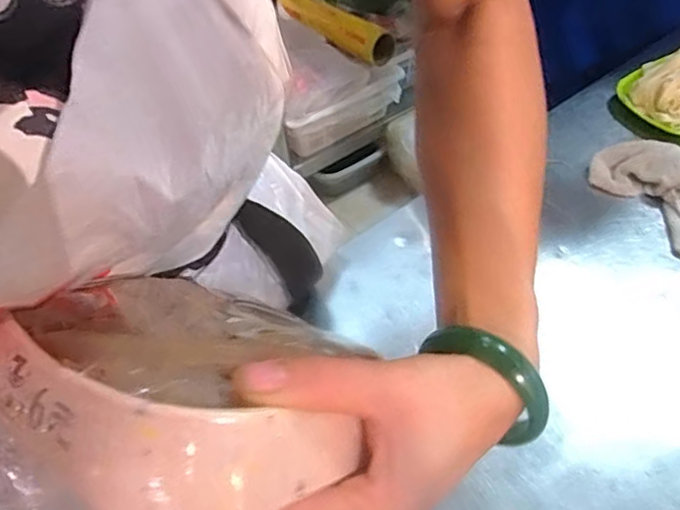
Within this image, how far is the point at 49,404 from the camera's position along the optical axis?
189mm

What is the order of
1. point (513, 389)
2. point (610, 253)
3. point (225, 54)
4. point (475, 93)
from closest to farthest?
point (225, 54) → point (513, 389) → point (475, 93) → point (610, 253)

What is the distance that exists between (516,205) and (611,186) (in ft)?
1.02

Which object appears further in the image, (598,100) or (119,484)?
(598,100)

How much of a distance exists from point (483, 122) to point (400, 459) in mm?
162

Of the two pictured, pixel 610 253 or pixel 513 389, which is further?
pixel 610 253

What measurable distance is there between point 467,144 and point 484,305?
0.08m

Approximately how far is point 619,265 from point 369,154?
124.8cm

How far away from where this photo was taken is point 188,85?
0.17 m

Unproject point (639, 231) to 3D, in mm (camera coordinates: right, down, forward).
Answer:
(271, -21, 479)

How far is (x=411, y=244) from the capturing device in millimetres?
1634

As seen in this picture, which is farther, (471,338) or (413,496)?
(471,338)

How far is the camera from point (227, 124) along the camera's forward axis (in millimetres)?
194

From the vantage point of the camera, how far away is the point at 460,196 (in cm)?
26.5

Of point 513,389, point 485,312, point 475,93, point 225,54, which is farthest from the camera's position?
point 475,93

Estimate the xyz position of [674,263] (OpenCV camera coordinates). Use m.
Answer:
(0.288, 0.007, 0.450)

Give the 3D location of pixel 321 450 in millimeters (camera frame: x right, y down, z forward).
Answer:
(-5, 66, 189)

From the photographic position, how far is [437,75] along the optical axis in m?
0.29

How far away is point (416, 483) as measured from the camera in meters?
0.19

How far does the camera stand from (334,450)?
0.636 feet

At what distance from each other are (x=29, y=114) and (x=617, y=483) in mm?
370

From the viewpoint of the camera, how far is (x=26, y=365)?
20.3 centimetres

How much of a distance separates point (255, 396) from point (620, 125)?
542 millimetres
